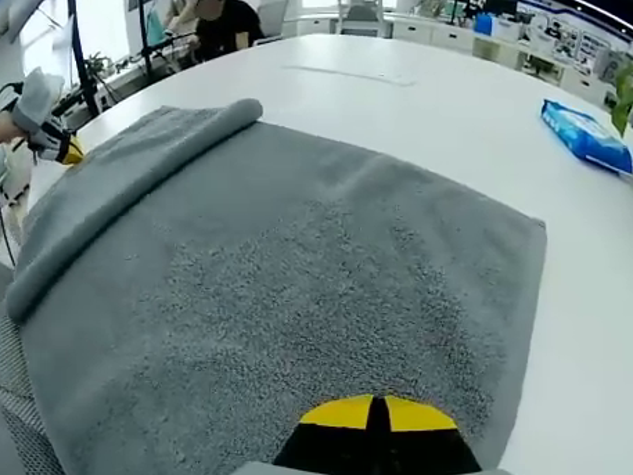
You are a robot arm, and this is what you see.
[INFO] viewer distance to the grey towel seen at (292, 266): 0.17 meters
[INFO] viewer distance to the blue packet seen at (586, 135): 0.24 meters
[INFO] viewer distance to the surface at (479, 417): 0.10 meters
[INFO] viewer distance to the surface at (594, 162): 0.25 meters
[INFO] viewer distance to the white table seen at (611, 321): 0.11 meters
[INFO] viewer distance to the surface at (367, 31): 2.25 meters
